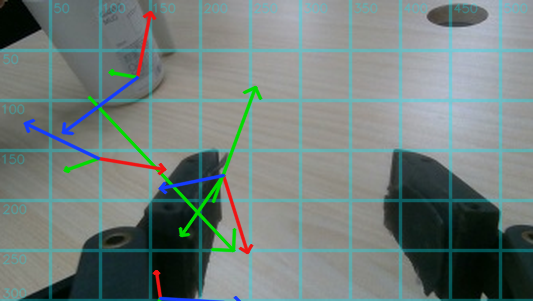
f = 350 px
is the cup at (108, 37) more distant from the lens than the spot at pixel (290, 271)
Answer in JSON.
{"answer": true}
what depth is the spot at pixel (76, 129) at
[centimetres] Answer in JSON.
{"answer_cm": 29.5}
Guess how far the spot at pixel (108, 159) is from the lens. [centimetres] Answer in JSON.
{"answer_cm": 25.5}
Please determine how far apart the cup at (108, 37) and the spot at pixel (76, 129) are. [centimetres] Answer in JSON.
{"answer_cm": 8.5}
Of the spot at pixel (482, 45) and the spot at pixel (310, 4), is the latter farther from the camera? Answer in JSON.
{"answer": true}
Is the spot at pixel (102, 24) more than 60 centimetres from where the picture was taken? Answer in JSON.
{"answer": false}
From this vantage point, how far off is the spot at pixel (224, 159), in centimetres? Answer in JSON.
{"answer_cm": 22.9}
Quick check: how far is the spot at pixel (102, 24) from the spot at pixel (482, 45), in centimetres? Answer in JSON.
{"answer_cm": 29.4}
